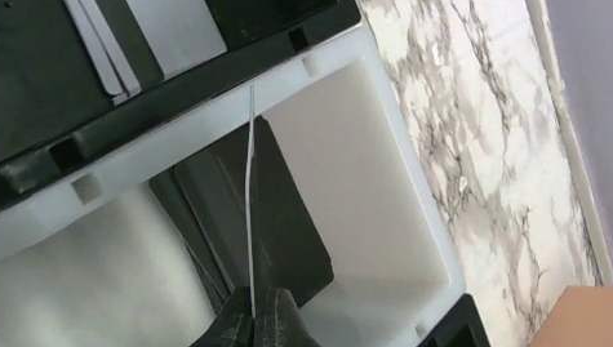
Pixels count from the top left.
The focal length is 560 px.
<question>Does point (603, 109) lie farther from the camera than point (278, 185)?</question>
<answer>yes</answer>
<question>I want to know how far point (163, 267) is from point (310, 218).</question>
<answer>7.7 centimetres</answer>
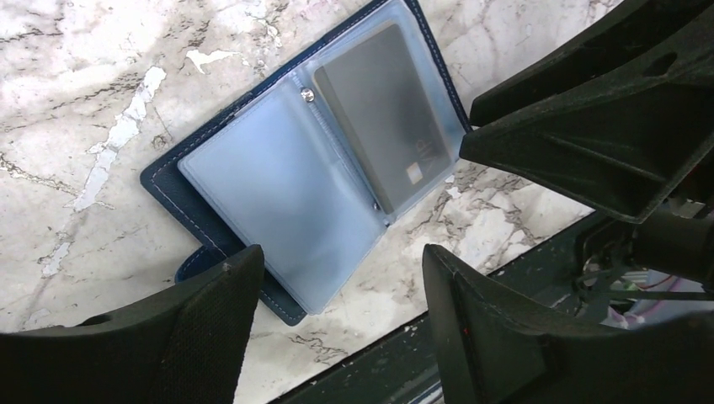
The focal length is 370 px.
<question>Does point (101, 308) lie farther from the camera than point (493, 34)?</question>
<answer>no</answer>
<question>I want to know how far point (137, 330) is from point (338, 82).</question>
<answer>13.9 centimetres</answer>
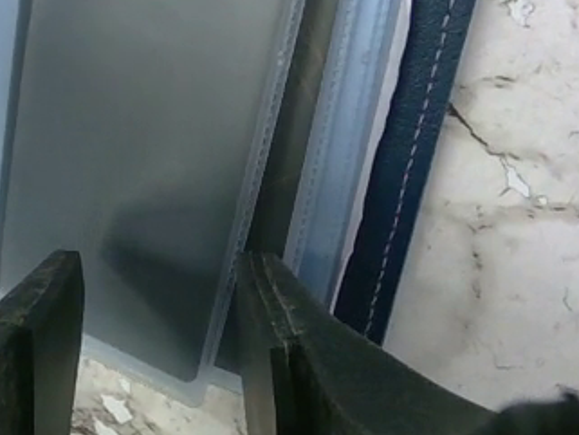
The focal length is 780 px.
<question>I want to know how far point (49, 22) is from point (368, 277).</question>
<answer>8.1 centimetres</answer>
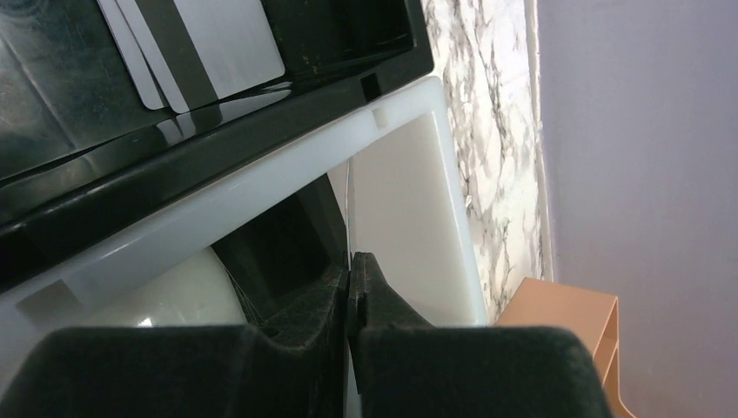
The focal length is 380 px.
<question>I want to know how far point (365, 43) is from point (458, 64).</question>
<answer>16.7 centimetres</answer>
